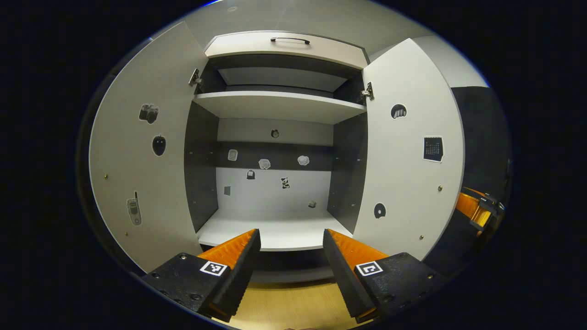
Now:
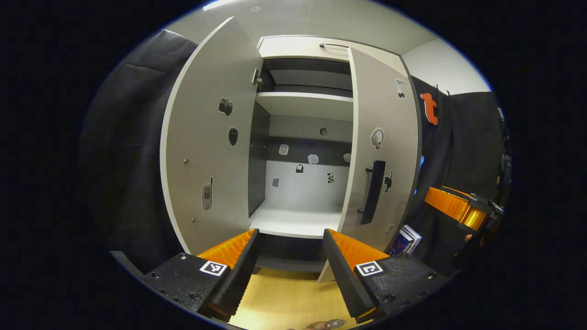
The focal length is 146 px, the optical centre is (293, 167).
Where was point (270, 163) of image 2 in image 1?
[220, 170]
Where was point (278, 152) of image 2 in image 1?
[227, 158]
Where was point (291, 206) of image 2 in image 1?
[245, 215]
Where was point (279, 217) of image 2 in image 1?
[232, 228]
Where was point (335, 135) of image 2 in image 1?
[289, 137]
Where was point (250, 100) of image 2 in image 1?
[184, 104]
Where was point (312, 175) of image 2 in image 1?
[265, 181]
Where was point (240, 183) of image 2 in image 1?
[176, 195]
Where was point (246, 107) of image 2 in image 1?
[179, 112]
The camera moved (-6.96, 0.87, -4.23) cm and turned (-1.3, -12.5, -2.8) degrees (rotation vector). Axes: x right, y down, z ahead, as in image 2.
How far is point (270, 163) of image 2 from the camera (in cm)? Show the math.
Match in image 1: (220, 170)
Lens distortion: too large to triangulate
Estimated depth ≈ 63.7 cm
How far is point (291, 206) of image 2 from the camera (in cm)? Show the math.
Match in image 1: (245, 215)
Lens distortion: too large to triangulate
Estimated depth ≈ 59.0 cm
